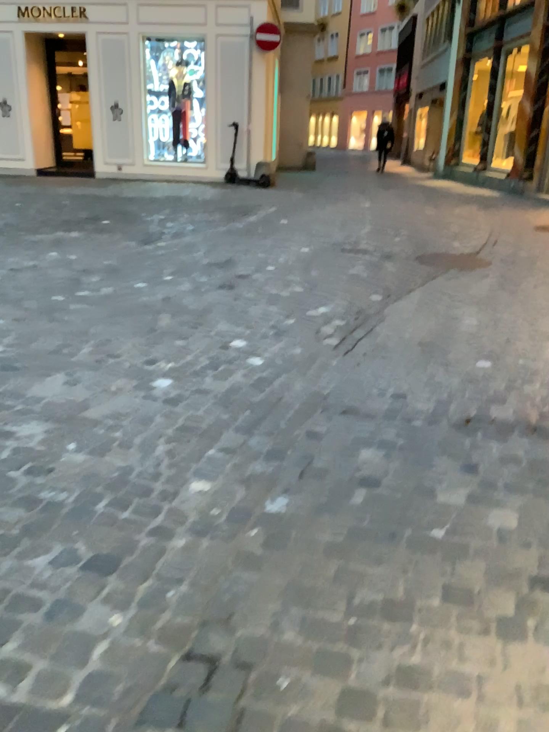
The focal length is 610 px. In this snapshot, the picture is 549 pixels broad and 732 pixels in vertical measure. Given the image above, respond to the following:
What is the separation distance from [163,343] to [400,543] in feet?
6.91

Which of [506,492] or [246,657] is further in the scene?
[506,492]

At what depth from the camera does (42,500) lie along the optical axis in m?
2.08

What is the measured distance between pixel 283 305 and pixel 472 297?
1.46 meters

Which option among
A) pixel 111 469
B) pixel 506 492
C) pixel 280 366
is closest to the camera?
pixel 506 492

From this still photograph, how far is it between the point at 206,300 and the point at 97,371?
147 centimetres

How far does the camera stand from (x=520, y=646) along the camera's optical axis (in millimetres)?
1498

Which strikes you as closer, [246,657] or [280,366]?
[246,657]

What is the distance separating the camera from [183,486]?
2.21 meters

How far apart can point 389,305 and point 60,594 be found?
3295mm

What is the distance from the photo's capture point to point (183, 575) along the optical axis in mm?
1774

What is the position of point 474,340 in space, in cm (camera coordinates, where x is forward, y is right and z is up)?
(369, 122, 11)

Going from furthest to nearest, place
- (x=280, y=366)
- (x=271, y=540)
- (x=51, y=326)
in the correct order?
(x=51, y=326) → (x=280, y=366) → (x=271, y=540)

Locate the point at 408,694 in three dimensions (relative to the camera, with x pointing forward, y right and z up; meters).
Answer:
(1.38, 0.31, -0.76)

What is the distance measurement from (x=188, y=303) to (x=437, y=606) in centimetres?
313

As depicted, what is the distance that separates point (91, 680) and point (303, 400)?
1695 mm

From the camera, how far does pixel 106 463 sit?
232cm

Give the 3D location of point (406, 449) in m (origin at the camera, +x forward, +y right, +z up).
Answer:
(2.46, 0.54, -0.37)

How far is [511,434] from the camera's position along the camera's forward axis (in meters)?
2.55

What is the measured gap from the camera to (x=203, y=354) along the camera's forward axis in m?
3.44

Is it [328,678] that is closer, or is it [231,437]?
[328,678]

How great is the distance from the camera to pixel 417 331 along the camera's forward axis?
3887 mm

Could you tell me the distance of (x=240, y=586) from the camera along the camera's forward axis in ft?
5.67
